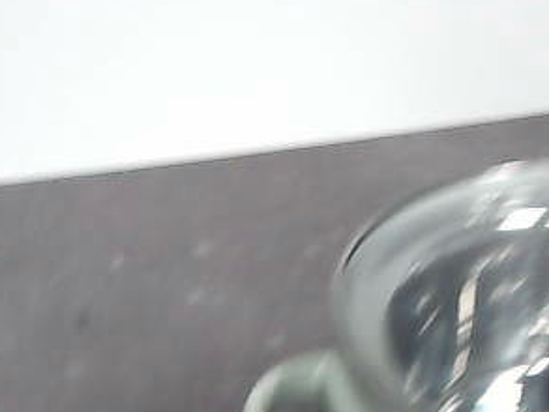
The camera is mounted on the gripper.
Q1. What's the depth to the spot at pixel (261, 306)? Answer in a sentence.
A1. The distance from the camera to the spot at pixel (261, 306) is 54.6 centimetres.

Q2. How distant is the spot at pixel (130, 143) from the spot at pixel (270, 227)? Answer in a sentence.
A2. As the crow flies, the spot at pixel (270, 227) to the spot at pixel (130, 143) is 20.8 centimetres.

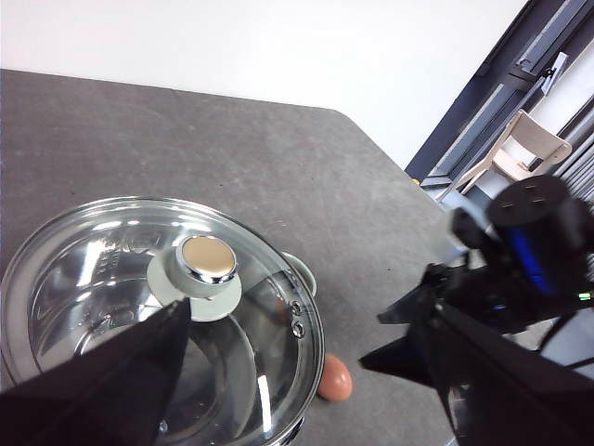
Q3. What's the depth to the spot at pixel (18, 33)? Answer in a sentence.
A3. The distance from the camera to the spot at pixel (18, 33) is 63.1 centimetres.

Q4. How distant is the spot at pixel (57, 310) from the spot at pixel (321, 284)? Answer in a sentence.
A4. As the crow flies, the spot at pixel (321, 284) to the spot at pixel (57, 310) is 36.6 centimetres.

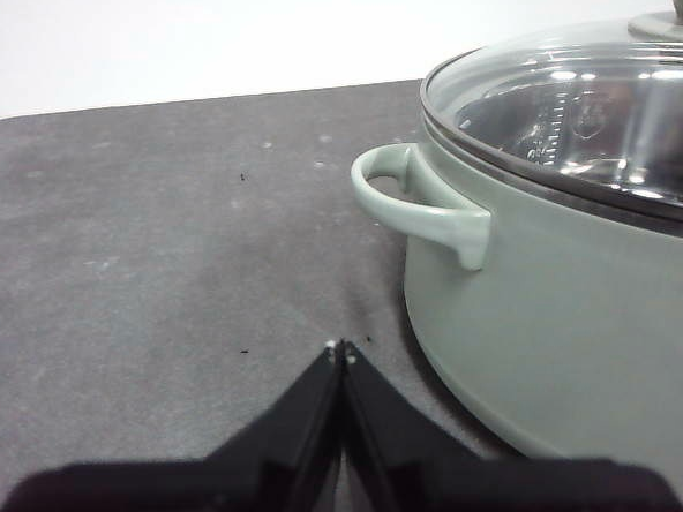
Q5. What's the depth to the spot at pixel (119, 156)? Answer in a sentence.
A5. The distance from the camera to the spot at pixel (119, 156) is 56.3 centimetres.

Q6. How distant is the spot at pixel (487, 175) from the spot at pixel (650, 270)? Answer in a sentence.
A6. As the crow flies, the spot at pixel (650, 270) to the spot at pixel (487, 175) is 5.9 centimetres.

